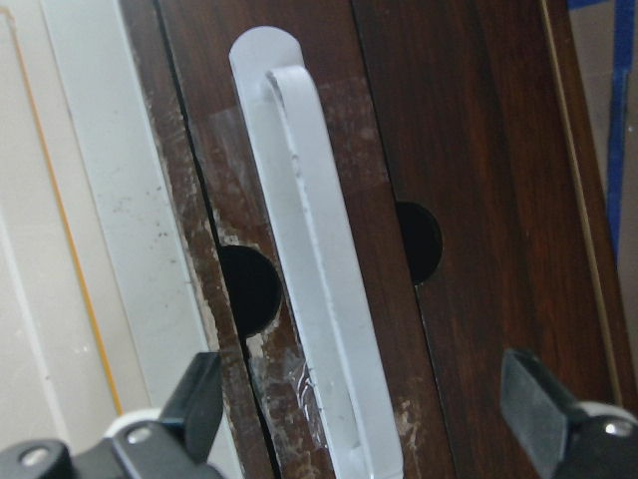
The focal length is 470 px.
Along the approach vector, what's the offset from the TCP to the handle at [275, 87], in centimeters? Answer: ~1.8 centimeters.
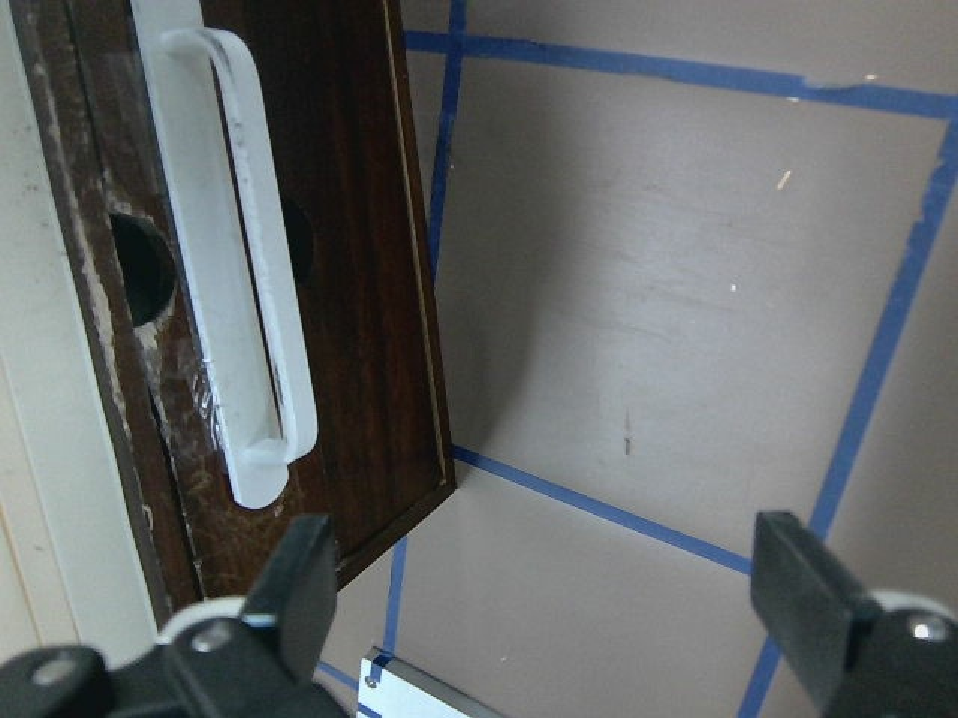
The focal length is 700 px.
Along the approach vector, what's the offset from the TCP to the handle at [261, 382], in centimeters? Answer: ~12.8 centimeters.
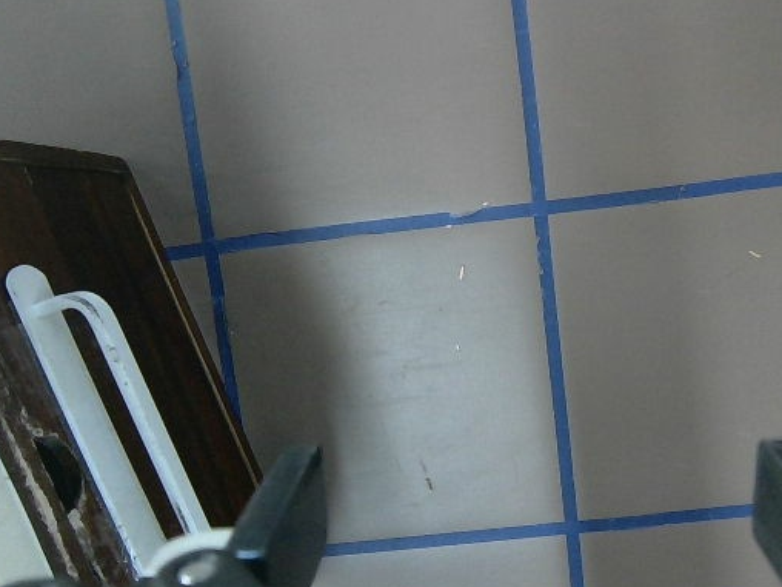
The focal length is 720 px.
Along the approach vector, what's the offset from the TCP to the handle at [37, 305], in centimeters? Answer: ~18.9 centimeters.
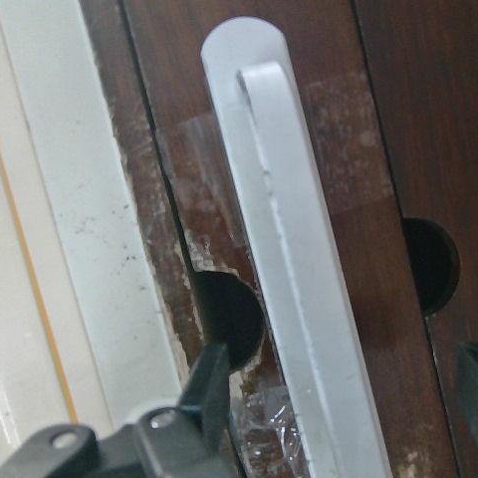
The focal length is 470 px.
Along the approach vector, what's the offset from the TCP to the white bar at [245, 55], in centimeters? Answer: ~1.6 centimeters.
